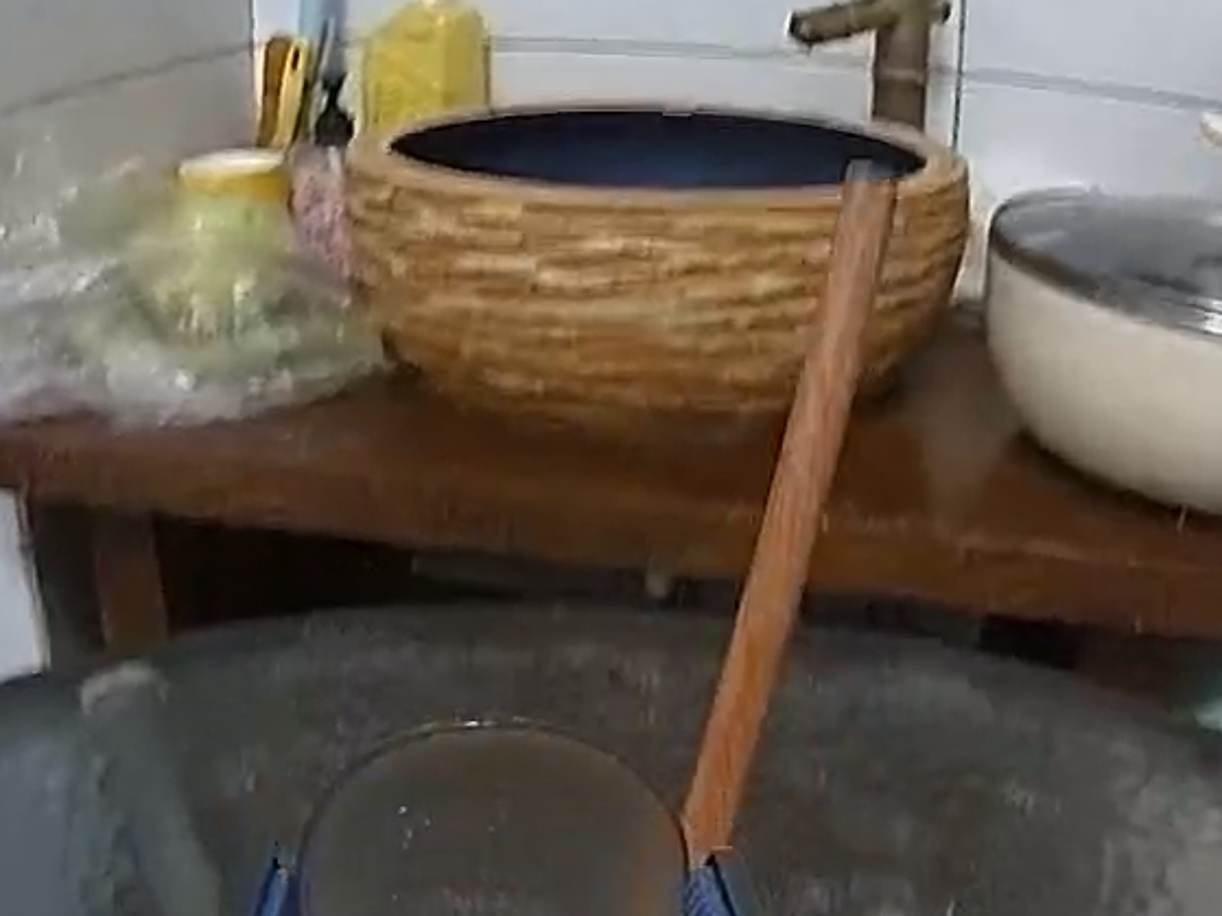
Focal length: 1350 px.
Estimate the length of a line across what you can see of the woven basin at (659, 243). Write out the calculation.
Physical size ≈ 34.2 cm
Edges: (351, 268), (952, 282)
Size in the image = √((952 − 351)² + (282 − 268)²) = 601 px
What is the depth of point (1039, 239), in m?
0.665
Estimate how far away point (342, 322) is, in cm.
80.2
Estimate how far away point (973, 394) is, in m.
0.802
